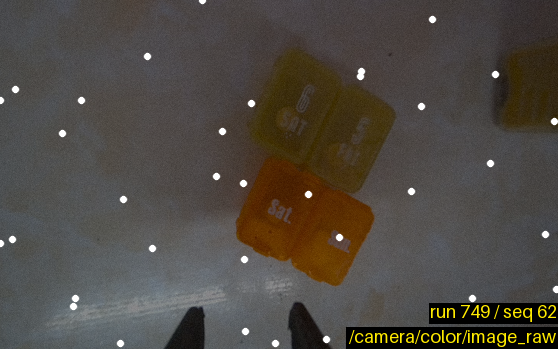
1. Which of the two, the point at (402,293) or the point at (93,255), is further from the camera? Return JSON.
{"result": "point at (402,293)"}
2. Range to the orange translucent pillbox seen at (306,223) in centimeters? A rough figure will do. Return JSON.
{"result_cm": 13}
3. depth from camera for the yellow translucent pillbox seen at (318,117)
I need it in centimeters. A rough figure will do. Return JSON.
{"result_cm": 12}
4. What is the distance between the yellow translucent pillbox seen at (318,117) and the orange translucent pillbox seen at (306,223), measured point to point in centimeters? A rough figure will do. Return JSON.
{"result_cm": 5}
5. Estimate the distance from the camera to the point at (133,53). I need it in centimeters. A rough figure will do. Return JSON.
{"result_cm": 12}
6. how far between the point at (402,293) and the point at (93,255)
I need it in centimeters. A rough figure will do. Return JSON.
{"result_cm": 18}
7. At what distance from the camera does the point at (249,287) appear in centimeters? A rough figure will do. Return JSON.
{"result_cm": 15}
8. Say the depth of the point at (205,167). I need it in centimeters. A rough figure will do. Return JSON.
{"result_cm": 13}
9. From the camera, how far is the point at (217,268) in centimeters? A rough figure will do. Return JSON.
{"result_cm": 14}
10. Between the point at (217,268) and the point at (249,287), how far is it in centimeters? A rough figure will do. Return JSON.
{"result_cm": 2}
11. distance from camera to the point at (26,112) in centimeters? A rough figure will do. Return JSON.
{"result_cm": 11}
